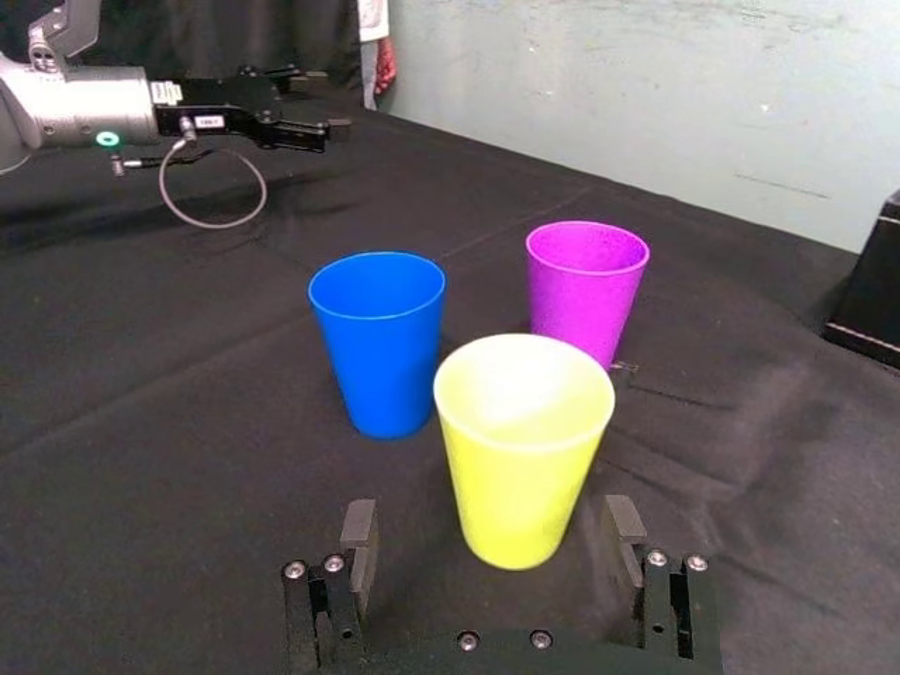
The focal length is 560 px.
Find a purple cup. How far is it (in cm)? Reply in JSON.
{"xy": [585, 253], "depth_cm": 32.9}
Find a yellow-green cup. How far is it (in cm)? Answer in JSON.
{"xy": [526, 404], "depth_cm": 23.4}
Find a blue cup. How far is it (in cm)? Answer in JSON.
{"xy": [376, 301], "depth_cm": 29.7}
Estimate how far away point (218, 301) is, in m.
0.40
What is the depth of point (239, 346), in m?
0.36
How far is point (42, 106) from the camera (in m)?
0.39
